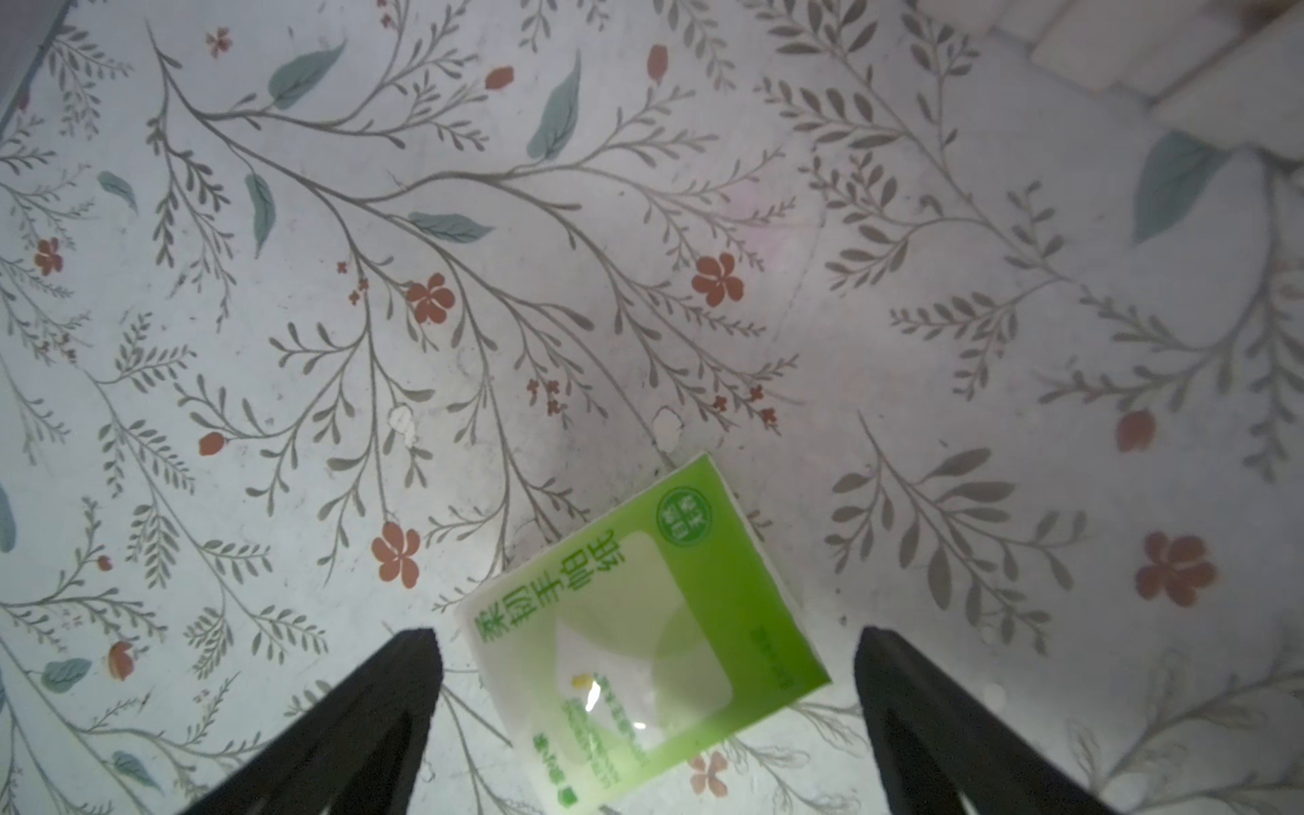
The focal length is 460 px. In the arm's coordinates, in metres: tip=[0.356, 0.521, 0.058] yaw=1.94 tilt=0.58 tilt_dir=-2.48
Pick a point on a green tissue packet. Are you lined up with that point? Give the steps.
Green tissue packet: at (640, 646)
Going straight down, the gripper lands at: (656, 642)
Gap right in the image ~ -0.004 m
Gap up in the image ~ -0.002 m
Image right, in the arm's axes = (cos(yaw), sin(yaw)) = (cos(1.94), sin(1.94)) = (-0.361, 0.933)
Image up, in the arm's axes = (-sin(yaw), cos(yaw)) = (-0.933, -0.361)
Move = gap right * image right + gap up * image up = -0.004 * (-0.361, 0.933) + (-0.002) * (-0.933, -0.361) = (0.003, -0.003) m
New position = tip + move = (0.356, 0.521) + (0.003, -0.003) = (0.359, 0.518) m
Distance to move = sqrt(0.003**2 + (-0.003)**2) = 0.004 m
Lined up (within 0.02 m)? 0.004 < 0.02, so yes
